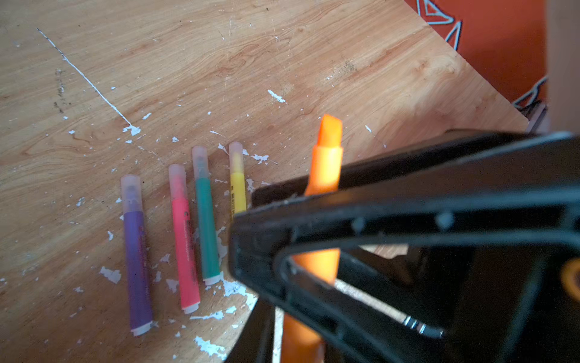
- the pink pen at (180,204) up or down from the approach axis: Down
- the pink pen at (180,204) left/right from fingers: 11.4 cm to the left
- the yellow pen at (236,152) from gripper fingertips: 17.4 cm
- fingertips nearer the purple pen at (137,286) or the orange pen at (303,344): The orange pen
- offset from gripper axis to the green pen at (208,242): 8.4 cm to the left; 5.9 cm down
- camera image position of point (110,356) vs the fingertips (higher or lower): Lower
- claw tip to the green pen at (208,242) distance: 13.7 cm
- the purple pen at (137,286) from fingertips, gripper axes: 13.7 cm to the left; 7.5 cm down; 5.9 cm forward
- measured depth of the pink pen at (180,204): 20.6 cm
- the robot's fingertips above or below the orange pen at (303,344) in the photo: Above
